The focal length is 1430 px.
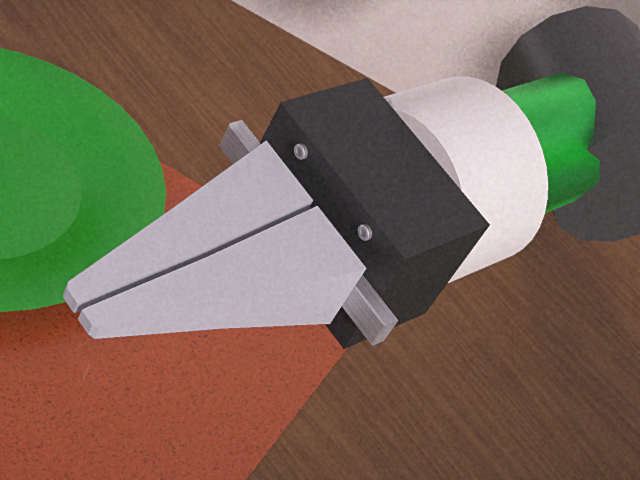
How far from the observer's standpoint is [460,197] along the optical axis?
0.45 m

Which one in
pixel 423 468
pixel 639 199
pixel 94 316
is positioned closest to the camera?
pixel 94 316

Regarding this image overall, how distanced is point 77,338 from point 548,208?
0.25 metres

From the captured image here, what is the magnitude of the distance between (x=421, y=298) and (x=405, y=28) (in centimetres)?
40.8

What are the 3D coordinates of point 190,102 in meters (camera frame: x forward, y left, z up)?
(0.811, 0.073, 0.078)

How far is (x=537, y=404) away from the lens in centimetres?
72.0

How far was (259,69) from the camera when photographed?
2.792 feet

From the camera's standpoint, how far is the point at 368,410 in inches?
26.97

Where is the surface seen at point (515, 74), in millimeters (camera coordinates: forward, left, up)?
(547, -75, 63)

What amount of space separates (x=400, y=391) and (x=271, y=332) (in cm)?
6.9

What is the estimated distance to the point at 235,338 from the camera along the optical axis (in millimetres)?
692

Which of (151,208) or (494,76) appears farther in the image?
(494,76)

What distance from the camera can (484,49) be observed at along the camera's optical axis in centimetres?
83.0

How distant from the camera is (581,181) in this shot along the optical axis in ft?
1.67

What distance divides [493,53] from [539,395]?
0.21 meters

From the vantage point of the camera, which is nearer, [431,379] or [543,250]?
[431,379]

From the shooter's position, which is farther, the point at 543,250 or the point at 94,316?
the point at 543,250

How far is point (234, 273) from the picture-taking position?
0.42 meters

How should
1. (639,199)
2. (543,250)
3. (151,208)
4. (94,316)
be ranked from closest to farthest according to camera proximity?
(94,316) < (639,199) < (151,208) < (543,250)

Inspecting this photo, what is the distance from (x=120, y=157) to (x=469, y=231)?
338 millimetres

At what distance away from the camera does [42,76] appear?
0.77 meters

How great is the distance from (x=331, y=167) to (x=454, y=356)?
1.012 ft

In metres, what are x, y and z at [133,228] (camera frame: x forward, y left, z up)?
(0.707, 0.092, 0.006)
